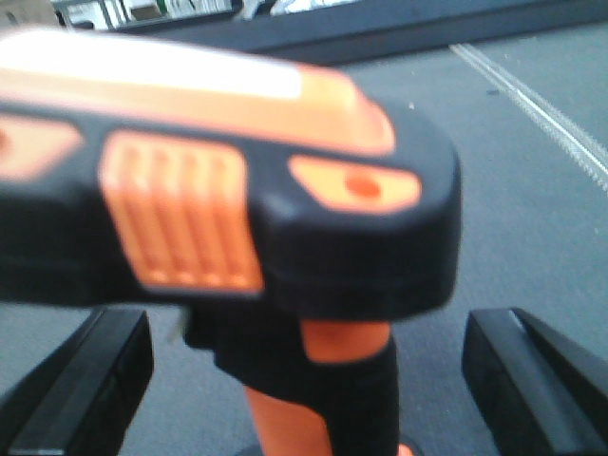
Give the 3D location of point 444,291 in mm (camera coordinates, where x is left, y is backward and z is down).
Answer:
(-21, -71, 12)

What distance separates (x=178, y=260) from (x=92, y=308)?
0.047ft

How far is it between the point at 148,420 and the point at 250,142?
0.197 metres

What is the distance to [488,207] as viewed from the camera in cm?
33.5

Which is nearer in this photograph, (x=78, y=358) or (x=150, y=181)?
(x=150, y=181)

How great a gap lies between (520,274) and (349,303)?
0.244 m

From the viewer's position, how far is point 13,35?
76mm

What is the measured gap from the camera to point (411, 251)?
0.068 metres

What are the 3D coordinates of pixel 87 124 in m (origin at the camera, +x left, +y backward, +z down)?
(0.032, -0.071, -0.013)

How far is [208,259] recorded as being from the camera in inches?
2.46

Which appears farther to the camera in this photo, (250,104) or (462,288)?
(462,288)

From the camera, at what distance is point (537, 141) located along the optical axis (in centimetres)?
40.8

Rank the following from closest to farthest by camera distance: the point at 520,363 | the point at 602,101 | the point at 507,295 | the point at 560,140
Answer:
1. the point at 520,363
2. the point at 507,295
3. the point at 560,140
4. the point at 602,101

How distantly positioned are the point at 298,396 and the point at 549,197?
0.981 ft

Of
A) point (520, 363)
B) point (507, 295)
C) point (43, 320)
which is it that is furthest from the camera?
point (43, 320)

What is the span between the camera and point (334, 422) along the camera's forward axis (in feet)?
0.316

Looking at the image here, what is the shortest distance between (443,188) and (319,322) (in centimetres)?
3.0

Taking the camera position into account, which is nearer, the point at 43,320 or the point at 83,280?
the point at 83,280

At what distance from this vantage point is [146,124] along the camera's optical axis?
6.8 centimetres

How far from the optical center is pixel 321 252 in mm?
63

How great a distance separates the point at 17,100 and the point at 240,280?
0.151 feet

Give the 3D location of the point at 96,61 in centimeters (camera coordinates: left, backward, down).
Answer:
(3.2, -7.4, -2.3)

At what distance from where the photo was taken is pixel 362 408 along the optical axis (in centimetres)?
9.4
